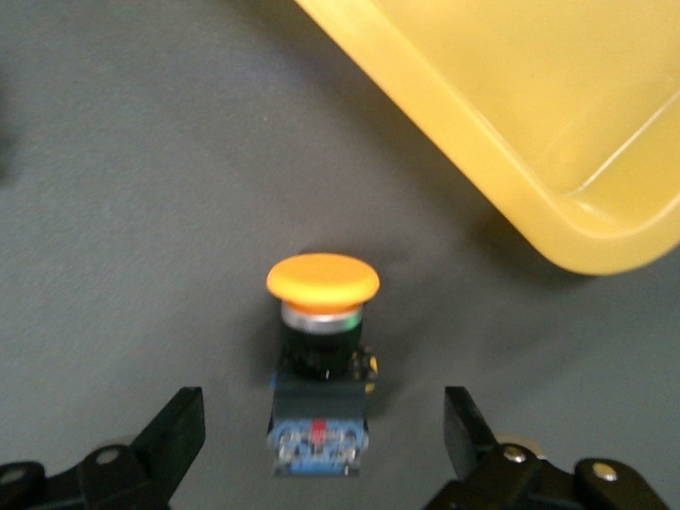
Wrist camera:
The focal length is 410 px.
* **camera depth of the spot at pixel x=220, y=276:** 0.162 meters.
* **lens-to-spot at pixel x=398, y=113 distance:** 0.152 meters.
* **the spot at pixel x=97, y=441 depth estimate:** 0.175 meters.
